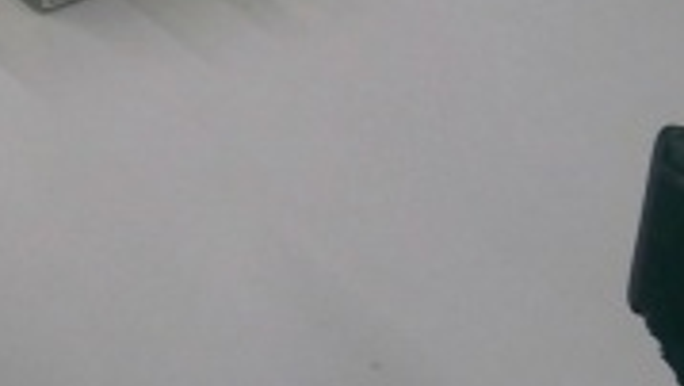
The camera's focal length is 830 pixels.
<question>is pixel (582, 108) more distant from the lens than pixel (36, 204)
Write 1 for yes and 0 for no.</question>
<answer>1</answer>
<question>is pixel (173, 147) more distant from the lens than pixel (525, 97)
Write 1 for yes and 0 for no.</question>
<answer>0</answer>
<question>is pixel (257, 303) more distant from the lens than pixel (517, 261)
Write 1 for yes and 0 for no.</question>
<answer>0</answer>
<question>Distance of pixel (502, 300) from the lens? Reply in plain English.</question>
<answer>I'd say 0.204 m.</answer>
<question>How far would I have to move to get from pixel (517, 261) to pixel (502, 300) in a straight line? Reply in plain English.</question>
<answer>Close to 0.015 m.</answer>
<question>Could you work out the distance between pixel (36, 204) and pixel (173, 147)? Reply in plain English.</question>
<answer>It comes to 0.039 m.</answer>
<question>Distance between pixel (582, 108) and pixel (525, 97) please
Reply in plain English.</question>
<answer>About 0.021 m.</answer>
